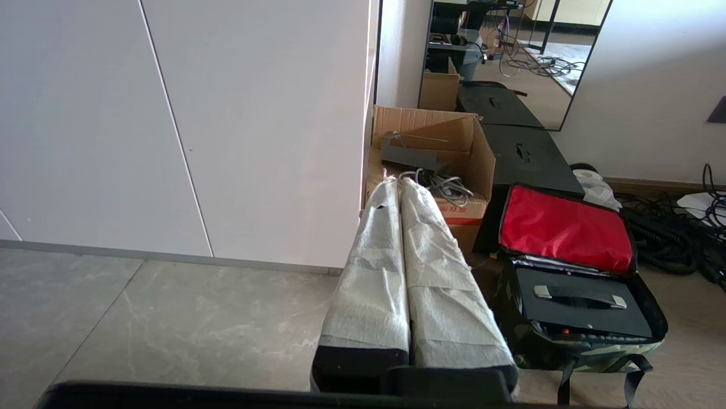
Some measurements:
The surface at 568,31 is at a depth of 1069 mm.
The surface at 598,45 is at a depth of 1082 mm.
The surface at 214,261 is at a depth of 1017 mm.
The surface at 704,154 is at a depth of 1294 mm.
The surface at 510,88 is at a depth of 1197 mm.
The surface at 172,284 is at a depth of 962 mm.
